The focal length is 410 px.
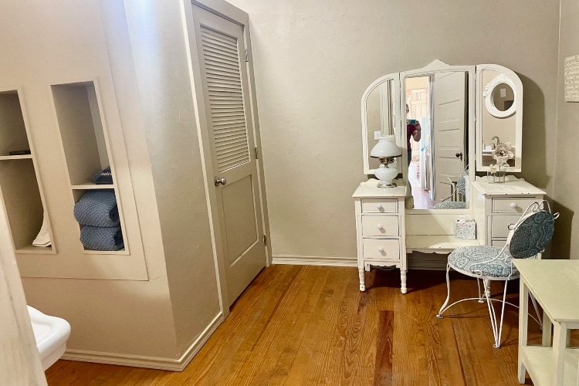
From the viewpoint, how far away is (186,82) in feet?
7.46

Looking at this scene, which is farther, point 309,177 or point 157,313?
point 309,177

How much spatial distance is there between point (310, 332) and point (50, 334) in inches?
61.3

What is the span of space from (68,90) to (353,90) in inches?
74.5

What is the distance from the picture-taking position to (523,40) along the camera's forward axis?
2.66 m

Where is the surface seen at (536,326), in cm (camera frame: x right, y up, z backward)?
(139, -75, -229)

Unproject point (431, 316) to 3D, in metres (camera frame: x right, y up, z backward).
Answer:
(0.87, -0.76, -2.51)

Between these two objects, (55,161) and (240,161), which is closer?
(55,161)

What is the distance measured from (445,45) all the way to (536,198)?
117cm

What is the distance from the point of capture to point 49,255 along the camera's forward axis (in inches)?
86.0

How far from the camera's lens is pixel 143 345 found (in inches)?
85.2

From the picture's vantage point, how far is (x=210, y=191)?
2.48m

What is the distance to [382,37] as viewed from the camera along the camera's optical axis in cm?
290

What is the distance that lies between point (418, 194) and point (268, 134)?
1.26 meters

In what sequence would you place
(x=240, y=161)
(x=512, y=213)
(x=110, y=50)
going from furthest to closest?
(x=240, y=161) → (x=512, y=213) → (x=110, y=50)

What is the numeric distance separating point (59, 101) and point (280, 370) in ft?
5.67

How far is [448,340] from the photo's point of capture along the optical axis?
225cm

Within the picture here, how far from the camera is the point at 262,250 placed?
11.1 feet

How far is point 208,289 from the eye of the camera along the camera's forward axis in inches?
96.4

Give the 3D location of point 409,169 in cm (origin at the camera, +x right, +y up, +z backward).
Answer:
(88, 17, -298)

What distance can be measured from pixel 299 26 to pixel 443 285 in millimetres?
2165

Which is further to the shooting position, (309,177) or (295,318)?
(309,177)

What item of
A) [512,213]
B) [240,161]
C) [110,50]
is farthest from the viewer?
[240,161]
